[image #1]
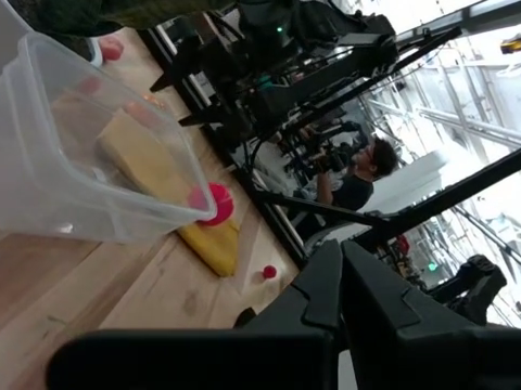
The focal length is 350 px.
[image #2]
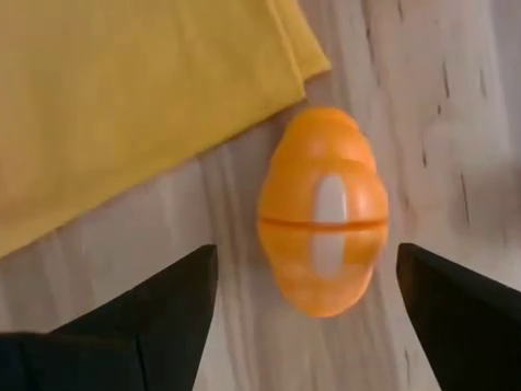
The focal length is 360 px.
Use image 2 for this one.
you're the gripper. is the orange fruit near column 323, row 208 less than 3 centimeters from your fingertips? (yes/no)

Yes

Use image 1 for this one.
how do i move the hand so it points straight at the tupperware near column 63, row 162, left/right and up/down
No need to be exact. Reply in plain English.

15 centimeters left and 1 centimeter up should do it.

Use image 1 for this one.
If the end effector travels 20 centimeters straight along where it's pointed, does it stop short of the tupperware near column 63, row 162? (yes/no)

No

